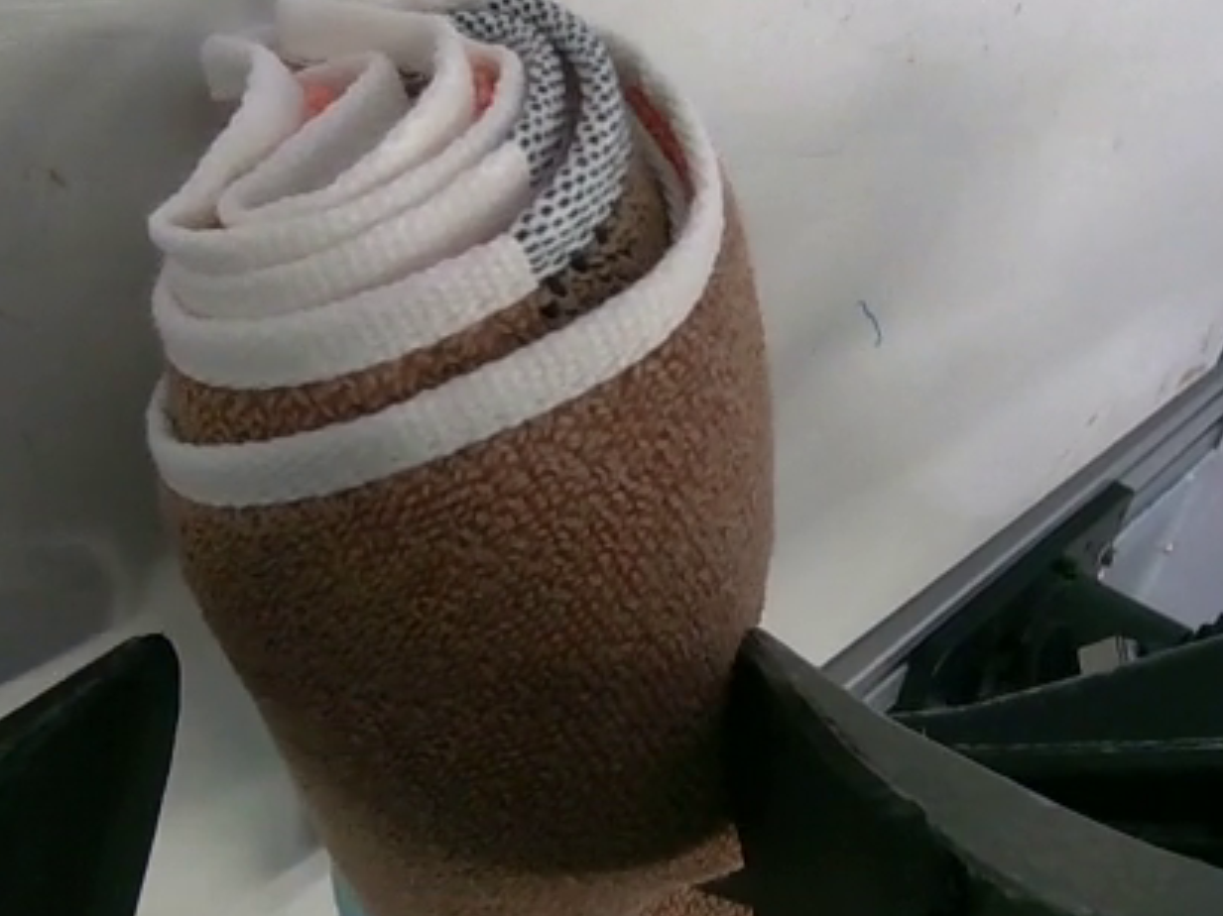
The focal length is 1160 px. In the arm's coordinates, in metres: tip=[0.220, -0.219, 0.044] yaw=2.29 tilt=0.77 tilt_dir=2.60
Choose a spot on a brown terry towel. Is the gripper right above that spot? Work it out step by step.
Brown terry towel: at (465, 411)
Where the gripper would land: (284, 509)
Error right in the picture ≈ -0.012 m (as if seen from straight overhead; perspective puts the point's pixel right of the landing spot)
Error up in the picture ≈ 0.050 m
Picture right, in the arm's axes = (cos(yaw), sin(yaw)) = (cos(2.29), sin(2.29)) = (-0.659, 0.752)
Picture up, in the arm's axes = (-sin(yaw), cos(yaw)) = (-0.752, -0.659)
Move = error right × picture right + error up × picture up = -0.012 × (-0.659, 0.752) + 0.050 × (-0.752, -0.659) = (-0.030, -0.042) m
Target = tip + move = (0.220, -0.219) + (-0.030, -0.042) = (0.190, -0.261) m
Length of the move = √((-0.030)² + (-0.042)²) = 0.052 m
Lined up (within 0.02 m)? 0.052 ≥ 0.02, so no
